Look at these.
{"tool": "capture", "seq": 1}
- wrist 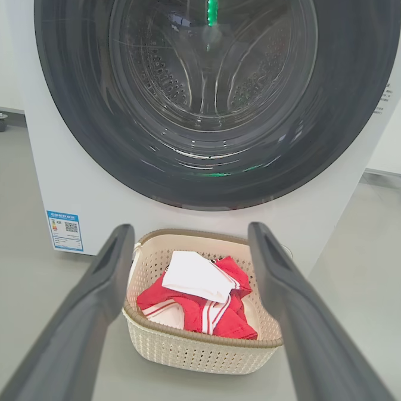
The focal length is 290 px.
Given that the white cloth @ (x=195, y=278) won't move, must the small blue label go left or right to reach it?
Right
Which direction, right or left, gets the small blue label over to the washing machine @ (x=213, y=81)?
Right
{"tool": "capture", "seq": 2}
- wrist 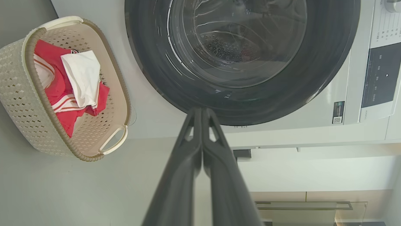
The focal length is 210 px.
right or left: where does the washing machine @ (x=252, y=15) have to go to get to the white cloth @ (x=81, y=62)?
Left
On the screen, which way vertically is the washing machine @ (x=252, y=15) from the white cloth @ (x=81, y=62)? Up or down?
Up
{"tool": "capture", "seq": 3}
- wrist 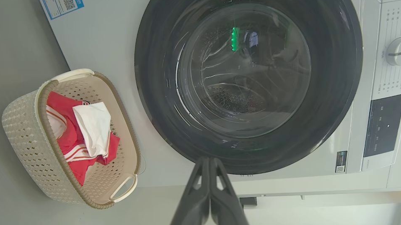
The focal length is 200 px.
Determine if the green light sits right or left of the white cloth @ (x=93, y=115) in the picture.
Right
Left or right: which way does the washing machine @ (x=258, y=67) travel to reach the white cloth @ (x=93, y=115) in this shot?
Left
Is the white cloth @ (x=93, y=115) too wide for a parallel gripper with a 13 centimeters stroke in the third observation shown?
No
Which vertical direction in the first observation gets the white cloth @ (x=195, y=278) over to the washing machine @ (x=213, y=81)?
Up
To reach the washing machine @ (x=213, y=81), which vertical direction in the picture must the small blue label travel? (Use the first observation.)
Up
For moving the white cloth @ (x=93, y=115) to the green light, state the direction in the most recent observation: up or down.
Up
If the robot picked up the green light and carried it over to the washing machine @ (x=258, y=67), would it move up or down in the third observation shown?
Down
